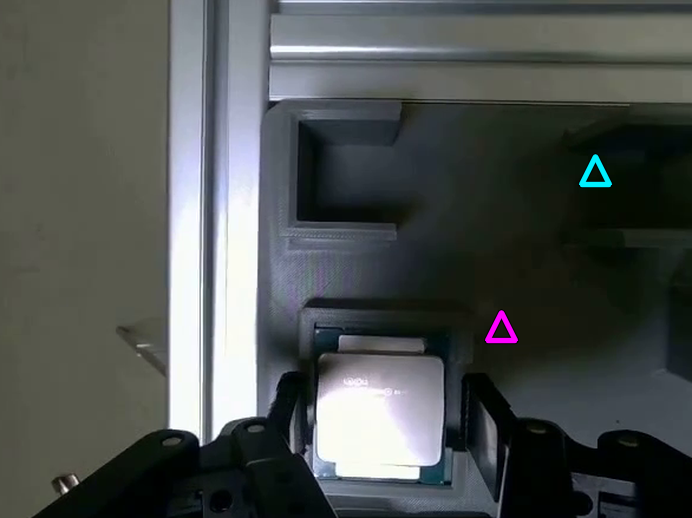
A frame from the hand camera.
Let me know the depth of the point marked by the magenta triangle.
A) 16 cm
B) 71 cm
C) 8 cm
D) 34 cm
A)
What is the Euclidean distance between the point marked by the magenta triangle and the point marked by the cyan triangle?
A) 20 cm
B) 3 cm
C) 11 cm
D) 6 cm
D)
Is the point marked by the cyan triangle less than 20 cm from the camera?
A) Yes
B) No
A)
